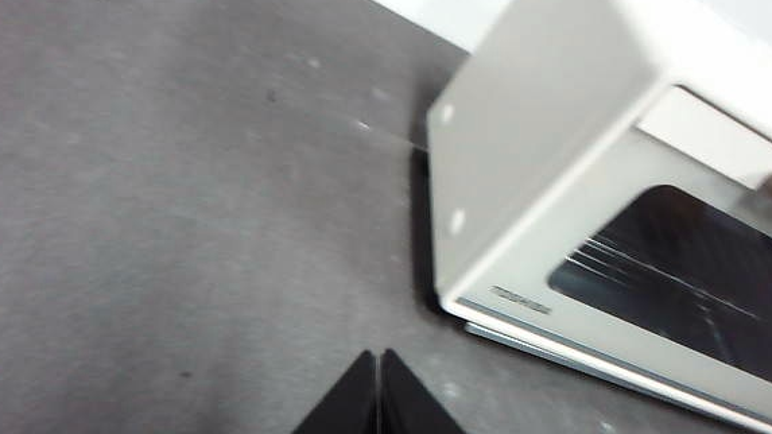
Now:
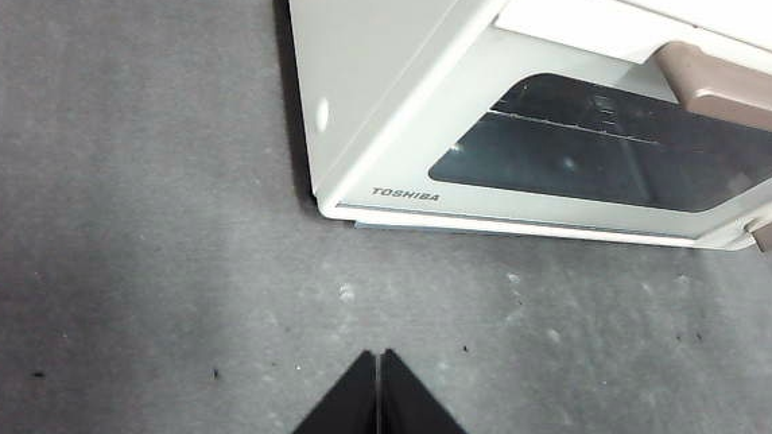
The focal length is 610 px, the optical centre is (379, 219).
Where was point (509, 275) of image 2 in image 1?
[604, 424]
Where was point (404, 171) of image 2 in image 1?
[525, 273]
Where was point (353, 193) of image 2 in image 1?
[475, 288]
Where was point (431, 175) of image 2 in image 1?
[549, 283]
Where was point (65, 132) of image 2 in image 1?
[244, 203]
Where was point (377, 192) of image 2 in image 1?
[497, 291]
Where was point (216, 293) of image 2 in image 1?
[339, 354]
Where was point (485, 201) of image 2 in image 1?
[591, 328]
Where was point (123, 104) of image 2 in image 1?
[289, 196]
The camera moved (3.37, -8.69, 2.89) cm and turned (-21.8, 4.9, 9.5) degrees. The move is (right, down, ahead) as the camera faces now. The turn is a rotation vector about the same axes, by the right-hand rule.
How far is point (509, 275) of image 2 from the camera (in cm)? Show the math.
Same point in image 1: (604, 424)
Lens distortion: small
Corrected for the turn = (604, 424) rotated by (21.8, -4.9, -9.5) degrees = (548, 151)
Shift in y = 151 − 275 = -124 px
Pixels from centre = 151 − 219 = -68 px
Depth = (focal length × move down − pixels from centre × move ahead) ÷ shift = (610 × (-8.69) − (-68) × 2.89) ÷ (-124) = (-5300.9 − (-196.52)) ÷ (-124) = -5104.38 ÷ (-124) = 41.2 cm
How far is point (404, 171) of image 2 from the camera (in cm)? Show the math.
Same point in image 1: (525, 273)
Lens distortion: small
Corrected for the turn = (525, 273) rotated by (21.8, -4.9, -9.5) degrees = (463, 16)
Shift in y = 16 − 171 = -155 px
Pixels from centre = 16 − 219 = -203 px
Depth = (focal length × move down − pixels from centre × move ahead) ÷ shift = (610 × (-8.69) − (-203) × 2.89) ÷ (-155) = (-5300.9 − (-586.67)) ÷ (-155) = -4714.23 ÷ (-155) = 30.4 cm
